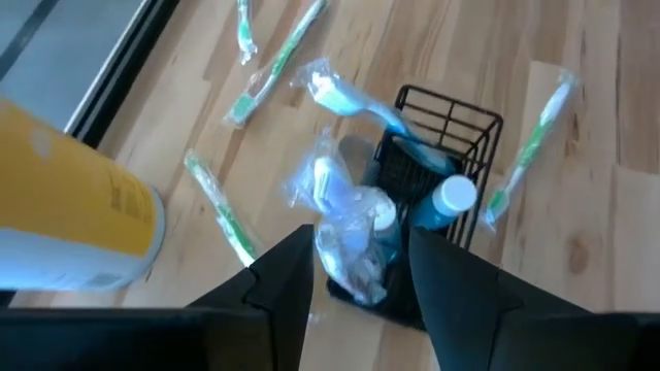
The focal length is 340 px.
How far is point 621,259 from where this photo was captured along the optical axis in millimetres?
293

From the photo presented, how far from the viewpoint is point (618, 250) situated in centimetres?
29.5

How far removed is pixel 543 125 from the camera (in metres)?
0.328

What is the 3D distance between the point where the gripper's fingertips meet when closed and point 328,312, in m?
0.196

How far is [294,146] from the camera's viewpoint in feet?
1.096

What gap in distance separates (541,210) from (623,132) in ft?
0.412

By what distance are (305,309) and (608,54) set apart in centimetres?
44.8

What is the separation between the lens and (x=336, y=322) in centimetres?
28.2

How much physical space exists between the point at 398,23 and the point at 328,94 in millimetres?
263

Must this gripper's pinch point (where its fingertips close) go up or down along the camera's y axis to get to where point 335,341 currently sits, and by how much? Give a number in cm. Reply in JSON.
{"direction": "down", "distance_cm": 10.9}

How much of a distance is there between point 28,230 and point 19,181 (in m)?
0.028

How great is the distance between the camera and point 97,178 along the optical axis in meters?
0.225

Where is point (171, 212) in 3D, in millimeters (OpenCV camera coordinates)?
(-152, 23, 315)

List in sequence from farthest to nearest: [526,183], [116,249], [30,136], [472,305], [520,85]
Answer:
1. [520,85]
2. [526,183]
3. [116,249]
4. [30,136]
5. [472,305]

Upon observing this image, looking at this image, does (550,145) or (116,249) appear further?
(550,145)

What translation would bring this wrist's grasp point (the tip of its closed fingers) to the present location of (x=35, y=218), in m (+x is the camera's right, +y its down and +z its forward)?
(-0.170, -0.003, 0.068)

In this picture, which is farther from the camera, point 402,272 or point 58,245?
point 402,272

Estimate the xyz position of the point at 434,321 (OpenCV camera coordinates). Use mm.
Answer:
(27, 35, 87)

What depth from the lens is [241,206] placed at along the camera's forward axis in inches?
12.42

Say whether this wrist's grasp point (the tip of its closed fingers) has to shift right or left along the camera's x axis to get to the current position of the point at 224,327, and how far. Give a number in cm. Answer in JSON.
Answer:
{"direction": "left", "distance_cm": 2.3}

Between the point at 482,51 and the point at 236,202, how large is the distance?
30.8 centimetres

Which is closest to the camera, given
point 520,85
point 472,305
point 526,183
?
point 472,305

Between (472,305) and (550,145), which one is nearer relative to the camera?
(472,305)

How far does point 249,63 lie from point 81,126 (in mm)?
178

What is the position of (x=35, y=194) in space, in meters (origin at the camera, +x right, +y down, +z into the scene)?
(-0.157, 0.003, 0.175)

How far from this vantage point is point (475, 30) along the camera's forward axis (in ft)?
1.228

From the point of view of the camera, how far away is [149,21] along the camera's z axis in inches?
14.42
